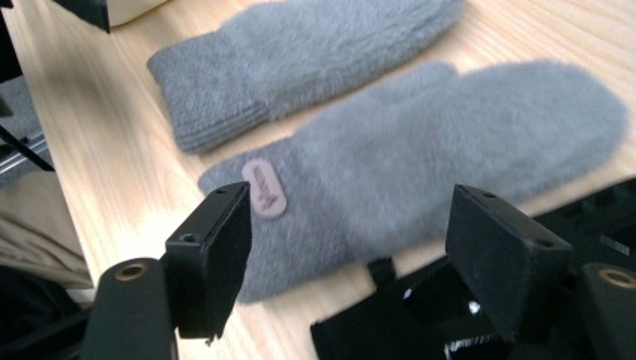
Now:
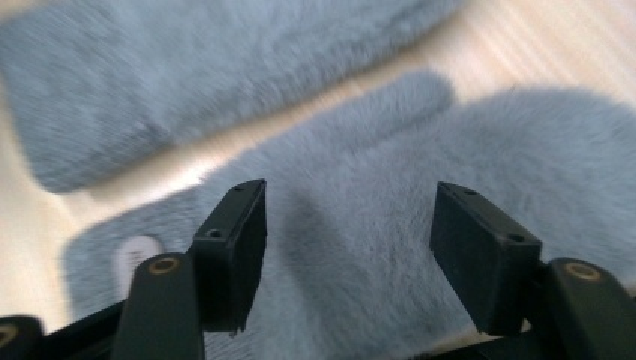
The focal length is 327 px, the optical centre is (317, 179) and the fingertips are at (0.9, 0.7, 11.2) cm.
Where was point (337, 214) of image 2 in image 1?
[383, 140]
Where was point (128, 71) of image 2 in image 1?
[240, 70]
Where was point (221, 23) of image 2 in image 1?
[303, 36]
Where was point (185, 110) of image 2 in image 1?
[280, 88]
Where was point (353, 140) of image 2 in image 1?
[395, 97]
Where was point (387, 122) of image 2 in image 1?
[416, 86]
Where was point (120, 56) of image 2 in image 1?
[235, 63]
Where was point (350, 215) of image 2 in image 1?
[393, 140]
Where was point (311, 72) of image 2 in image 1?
[361, 65]
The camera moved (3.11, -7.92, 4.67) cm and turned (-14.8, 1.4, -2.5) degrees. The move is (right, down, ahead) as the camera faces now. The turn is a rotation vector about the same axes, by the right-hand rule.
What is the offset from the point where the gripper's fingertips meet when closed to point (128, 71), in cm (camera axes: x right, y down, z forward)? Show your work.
Same point in image 1: (240, 70)
Lens distortion: small
Corrected for the turn = (240, 70) rotated by (14.8, -1.4, 2.5) degrees = (228, -41)
Disparity in y = -41 - 71 = -112 px
Pixels from centre = -41 - 179 = -220 px
Depth = (focal length * move down - pixels from centre * move ahead) / disparity = (327 * (-7.92) - (-220) * 4.67) / (-112) = (-2589.84 - (-1027.4)) / (-112) = -1562.44 / (-112) = 14.0 cm
Right of the camera = (x - centre x) * depth / focal length = (128 - 317) * 14.0 / 327 = -8.1 cm
Down from the camera = (y - centre y) * depth / focal length = (71 - 179) * 14.0 / 327 = -4.6 cm
Offset = (right, down, depth) - fingertips = (-8.1, -4.6, 14.0) - (0.9, 0.7, 11.2) = (-9.0, -5.3, 2.8) cm
Between the fingers? no
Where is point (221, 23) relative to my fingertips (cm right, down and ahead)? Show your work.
Same point in image 1: (303, 36)
Lens distortion: small
Corrected for the turn = (303, 36) rotated by (14.8, -1.4, 2.5) degrees = (301, -81)
Disparity in y = -81 - 23 = -104 px
Pixels from centre = -81 - 179 = -260 px
Depth = (focal length * move down - pixels from centre * move ahead) / disparity = (327 * (-7.92) - (-260) * 4.67) / (-104) = (-2589.84 - (-1214.2)) / (-104) = -1375.64 / (-104) = 13.2 cm
Right of the camera = (x - centre x) * depth / focal length = (221 - 317) * 13.2 / 327 = -3.9 cm
Down from the camera = (y - centre y) * depth / focal length = (23 - 179) * 13.2 / 327 = -6.3 cm
Offset = (right, down, depth) - fingertips = (-3.9, -6.3, 13.2) - (0.9, 0.7, 11.2) = (-4.8, -7.0, 2.0) cm
Between the fingers? no
